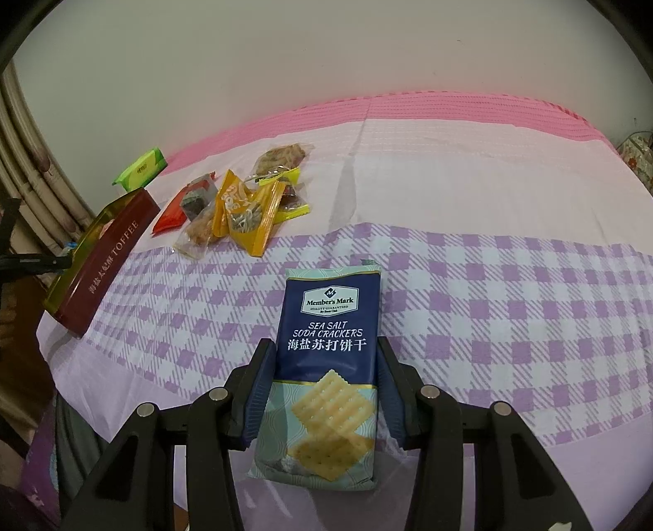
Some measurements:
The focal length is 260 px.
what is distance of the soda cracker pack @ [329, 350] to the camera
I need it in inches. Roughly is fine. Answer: around 4 inches
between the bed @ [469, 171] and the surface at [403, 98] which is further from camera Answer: the surface at [403, 98]
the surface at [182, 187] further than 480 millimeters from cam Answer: no
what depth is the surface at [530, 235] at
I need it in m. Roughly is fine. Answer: around 0.14 meters
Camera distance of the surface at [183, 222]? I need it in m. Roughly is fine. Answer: around 0.27 meters
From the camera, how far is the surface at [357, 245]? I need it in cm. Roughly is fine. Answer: around 17 centimeters
